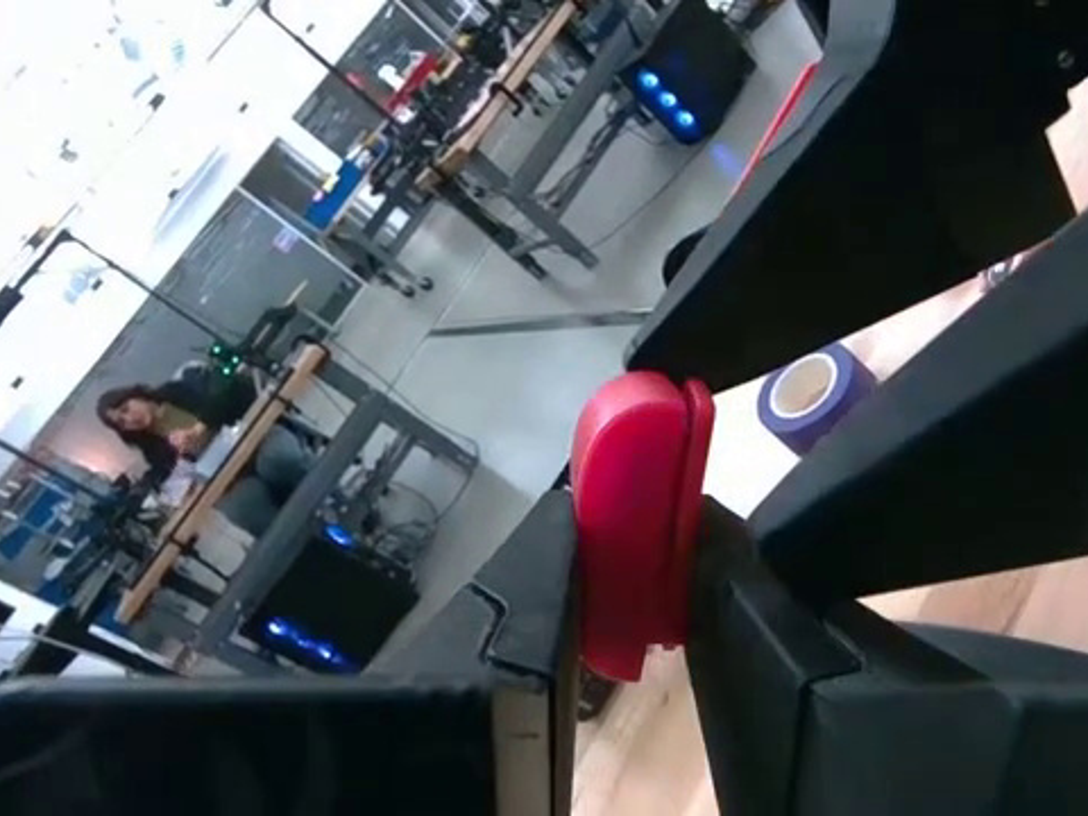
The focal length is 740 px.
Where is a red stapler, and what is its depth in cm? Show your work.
Pixel: (633, 556)
Opposite edges: (574, 518), (697, 535)
Apparent span = sqrt((697 - 574)^2 + (535 - 518)^2) = 124 px
Actual span: about 1.6 cm
Depth = focal length * actual span / apparent span = 740 * 1.6 / 124 = 9.5 cm
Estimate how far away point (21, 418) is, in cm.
358.3
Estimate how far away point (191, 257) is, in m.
3.84
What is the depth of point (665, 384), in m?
0.09
